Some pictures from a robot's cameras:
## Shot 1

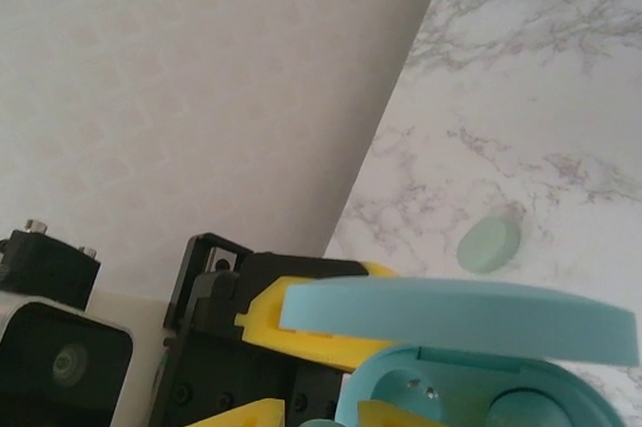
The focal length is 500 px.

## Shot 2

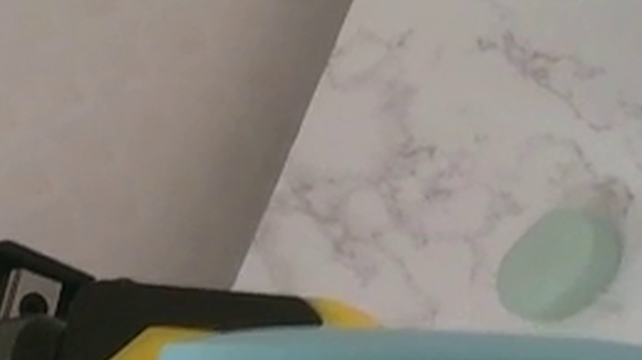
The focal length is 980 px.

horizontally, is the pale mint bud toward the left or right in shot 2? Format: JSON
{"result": "right"}
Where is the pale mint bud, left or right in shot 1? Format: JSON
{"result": "right"}
